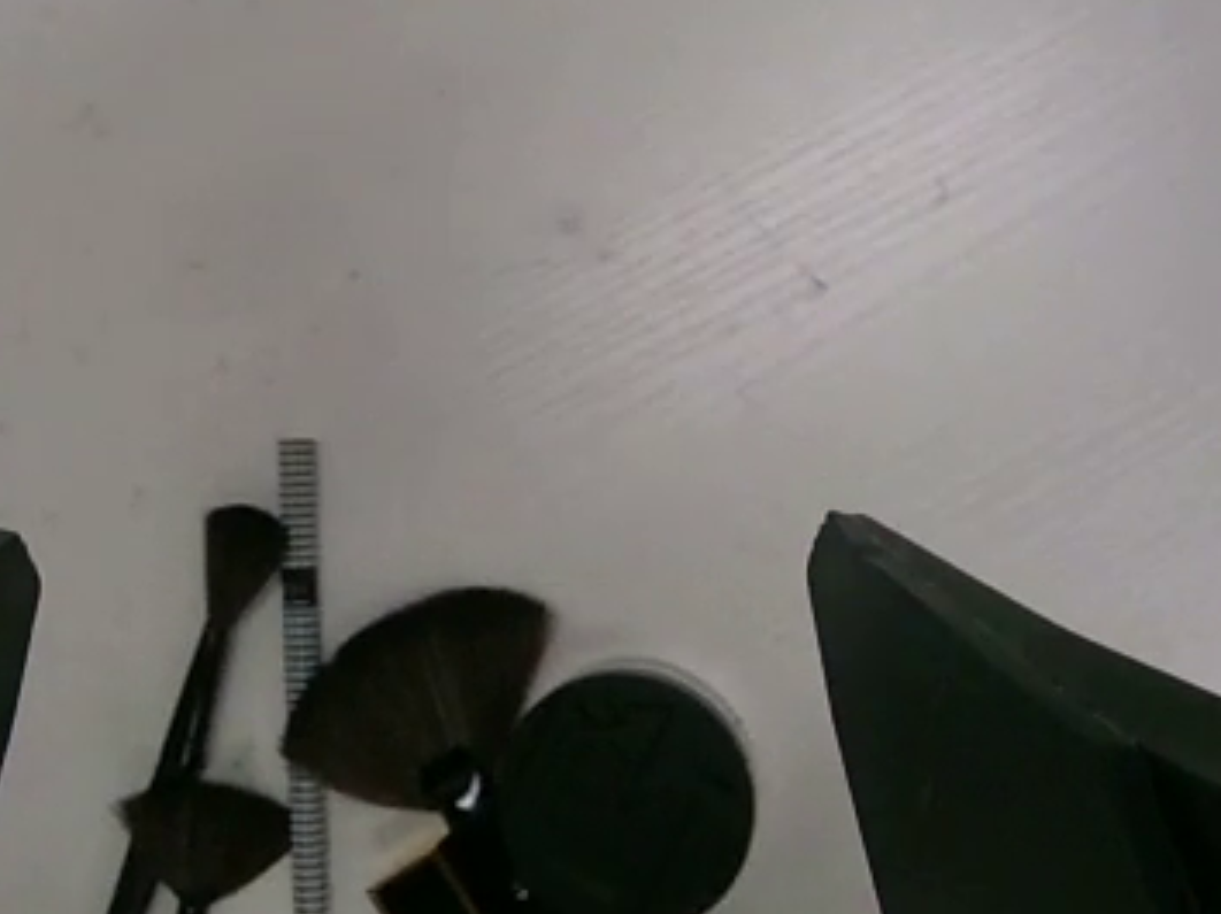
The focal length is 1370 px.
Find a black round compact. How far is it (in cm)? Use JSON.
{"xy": [622, 777], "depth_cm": 32.2}
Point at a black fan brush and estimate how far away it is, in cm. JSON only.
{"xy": [201, 832], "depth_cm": 36.6}
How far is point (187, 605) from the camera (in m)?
0.380
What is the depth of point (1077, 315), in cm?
33.1
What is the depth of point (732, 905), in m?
0.340
